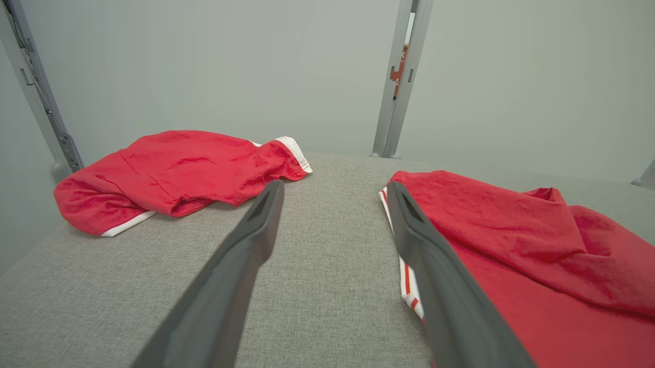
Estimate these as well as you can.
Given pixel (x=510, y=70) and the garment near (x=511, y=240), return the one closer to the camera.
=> The nearer one is the garment near (x=511, y=240).
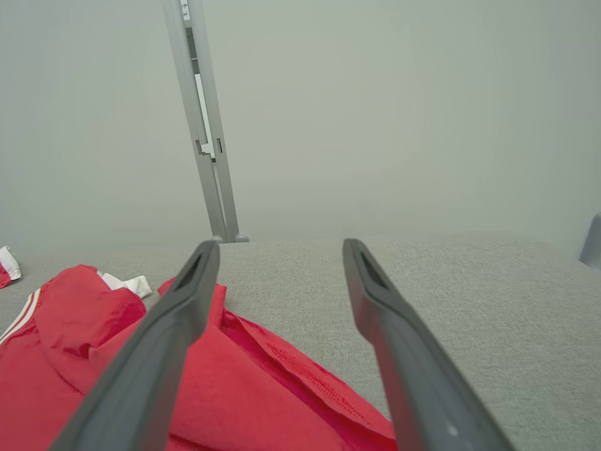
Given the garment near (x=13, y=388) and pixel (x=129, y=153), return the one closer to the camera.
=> The nearer one is the garment near (x=13, y=388).
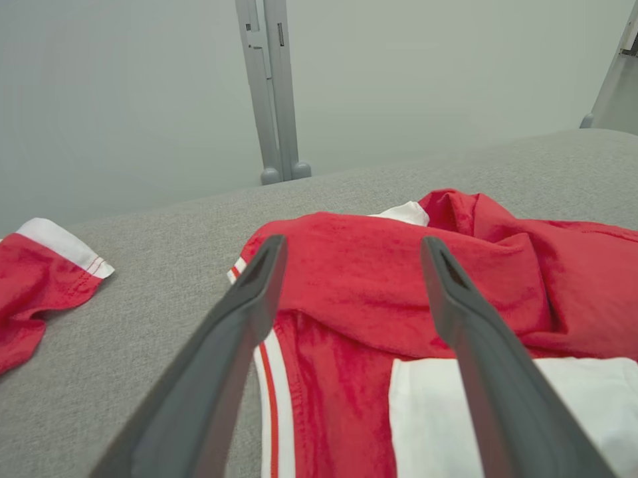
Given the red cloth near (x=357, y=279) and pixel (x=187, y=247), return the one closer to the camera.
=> The nearer one is the red cloth near (x=357, y=279).
